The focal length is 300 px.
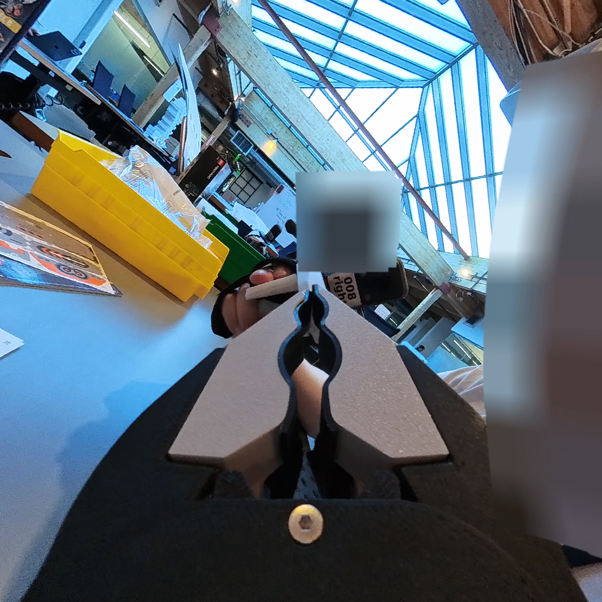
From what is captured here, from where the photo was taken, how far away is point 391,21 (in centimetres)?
489.0

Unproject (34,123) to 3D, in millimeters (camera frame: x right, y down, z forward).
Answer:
(-592, -390, 719)

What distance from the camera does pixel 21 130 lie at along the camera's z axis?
0.720 meters

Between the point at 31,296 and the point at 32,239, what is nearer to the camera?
the point at 31,296

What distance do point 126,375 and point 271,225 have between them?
3876 millimetres

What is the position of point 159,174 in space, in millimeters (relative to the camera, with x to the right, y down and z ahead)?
(-281, -250, 627)

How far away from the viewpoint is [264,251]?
49.83 inches

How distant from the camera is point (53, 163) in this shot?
0.458 m

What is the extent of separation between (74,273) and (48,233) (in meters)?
0.085

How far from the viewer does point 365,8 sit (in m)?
5.006

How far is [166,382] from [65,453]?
0.132 m

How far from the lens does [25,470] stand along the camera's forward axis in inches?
6.87

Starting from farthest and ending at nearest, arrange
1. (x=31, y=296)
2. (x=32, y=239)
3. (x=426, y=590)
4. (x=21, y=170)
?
(x=21, y=170) → (x=32, y=239) → (x=31, y=296) → (x=426, y=590)

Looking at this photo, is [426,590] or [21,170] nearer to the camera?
[426,590]

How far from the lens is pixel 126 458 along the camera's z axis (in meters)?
0.064

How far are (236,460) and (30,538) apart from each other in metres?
0.174

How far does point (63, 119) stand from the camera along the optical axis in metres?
4.109

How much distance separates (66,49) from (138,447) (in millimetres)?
3419

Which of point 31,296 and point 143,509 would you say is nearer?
point 143,509

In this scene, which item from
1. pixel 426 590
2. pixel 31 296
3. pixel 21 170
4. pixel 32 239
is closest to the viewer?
pixel 426 590

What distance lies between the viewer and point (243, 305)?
0.253 m

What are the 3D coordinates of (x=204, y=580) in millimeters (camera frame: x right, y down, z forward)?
(-14, 42, 42)

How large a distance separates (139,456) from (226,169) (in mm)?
1302
